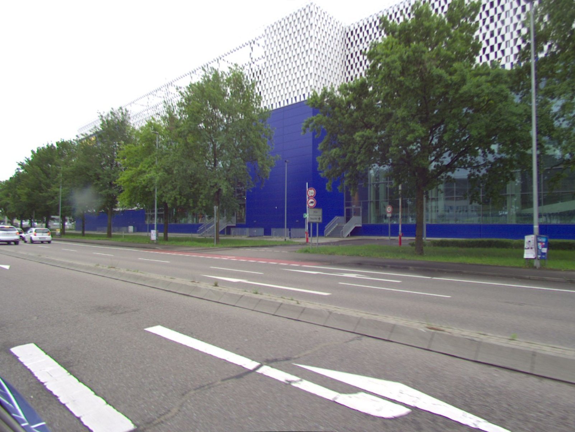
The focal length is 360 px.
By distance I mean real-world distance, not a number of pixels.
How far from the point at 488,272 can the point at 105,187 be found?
153 ft

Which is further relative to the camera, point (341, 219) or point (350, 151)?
point (341, 219)

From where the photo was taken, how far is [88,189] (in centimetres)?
4875

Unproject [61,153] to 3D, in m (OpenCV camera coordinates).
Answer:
(-39.89, -10.72, 63.94)

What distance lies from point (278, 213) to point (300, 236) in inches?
192

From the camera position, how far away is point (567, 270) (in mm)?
12568

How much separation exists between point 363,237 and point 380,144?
30.4 metres

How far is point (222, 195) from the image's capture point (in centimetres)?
3131

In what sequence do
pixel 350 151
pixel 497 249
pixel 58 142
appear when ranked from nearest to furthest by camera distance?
pixel 350 151
pixel 497 249
pixel 58 142

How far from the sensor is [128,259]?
18.0 metres

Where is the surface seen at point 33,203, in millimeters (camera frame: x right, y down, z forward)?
(-41603, -2050, 59550)

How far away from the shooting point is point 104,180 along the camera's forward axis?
4563 cm

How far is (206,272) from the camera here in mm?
12025

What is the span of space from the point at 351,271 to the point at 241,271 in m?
4.10

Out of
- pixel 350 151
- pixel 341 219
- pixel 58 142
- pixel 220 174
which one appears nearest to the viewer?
pixel 350 151

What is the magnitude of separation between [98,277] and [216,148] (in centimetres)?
2488

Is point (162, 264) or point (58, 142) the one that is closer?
point (162, 264)

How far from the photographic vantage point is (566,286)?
9962 millimetres

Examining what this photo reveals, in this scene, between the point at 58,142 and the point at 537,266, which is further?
the point at 58,142

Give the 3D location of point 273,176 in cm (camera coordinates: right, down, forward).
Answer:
(-183, -522, 4858)

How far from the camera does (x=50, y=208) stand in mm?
64451

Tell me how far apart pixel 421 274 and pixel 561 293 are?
4291 millimetres

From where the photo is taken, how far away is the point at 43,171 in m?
62.5
